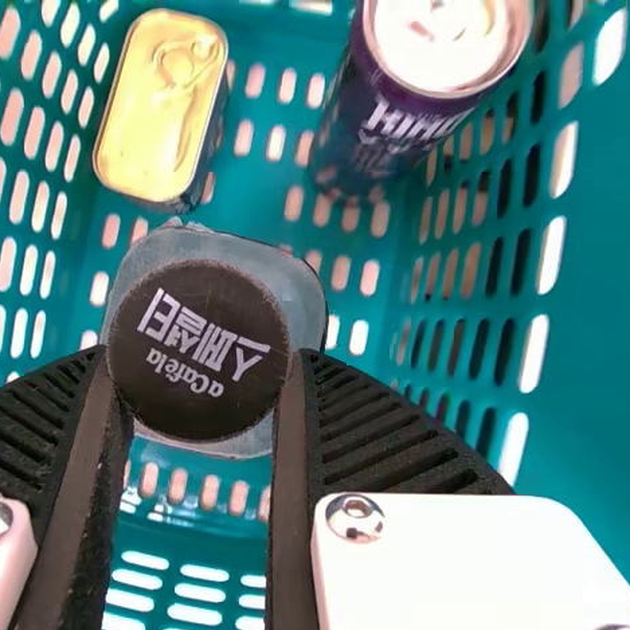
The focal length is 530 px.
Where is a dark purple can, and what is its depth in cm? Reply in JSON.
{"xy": [387, 121], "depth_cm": 19.3}
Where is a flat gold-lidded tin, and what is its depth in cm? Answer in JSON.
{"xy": [161, 108], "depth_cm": 27.9}
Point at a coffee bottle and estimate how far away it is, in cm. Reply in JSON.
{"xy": [200, 352], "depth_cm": 10.9}
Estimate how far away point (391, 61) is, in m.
0.173
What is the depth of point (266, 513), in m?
0.318
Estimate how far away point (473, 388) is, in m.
0.209
